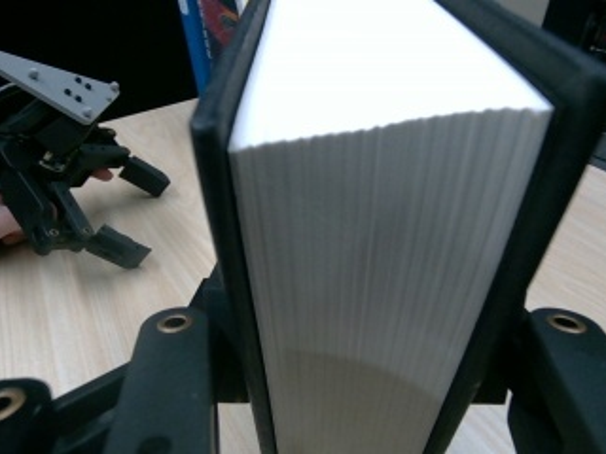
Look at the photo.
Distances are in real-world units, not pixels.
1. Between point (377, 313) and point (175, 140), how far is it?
~46.0 cm
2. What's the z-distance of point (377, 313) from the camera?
The camera is 6.2 cm from point (377, 313).
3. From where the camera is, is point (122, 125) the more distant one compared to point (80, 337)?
yep
